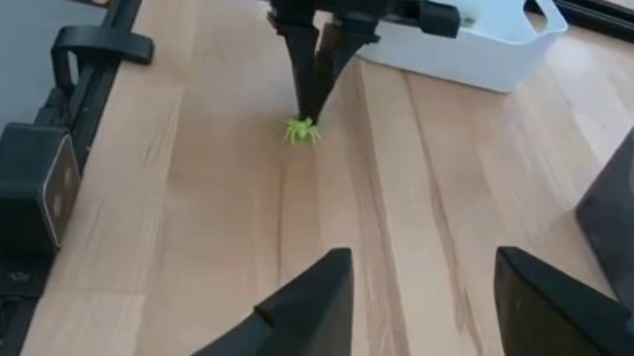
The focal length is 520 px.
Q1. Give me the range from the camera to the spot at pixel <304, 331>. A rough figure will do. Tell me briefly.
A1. Roughly 0.07 m from the viewpoint.

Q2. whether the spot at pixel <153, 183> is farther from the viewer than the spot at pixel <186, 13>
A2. No

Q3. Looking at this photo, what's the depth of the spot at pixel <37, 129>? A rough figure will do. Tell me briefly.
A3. 0.26 m, roughly.

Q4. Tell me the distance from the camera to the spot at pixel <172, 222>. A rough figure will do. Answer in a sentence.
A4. Its depth is about 0.31 m.

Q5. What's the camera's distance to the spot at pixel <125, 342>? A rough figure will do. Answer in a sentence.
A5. The camera is 0.26 m from the spot at pixel <125, 342>.

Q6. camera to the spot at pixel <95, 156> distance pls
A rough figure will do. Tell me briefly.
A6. Roughly 0.32 m.

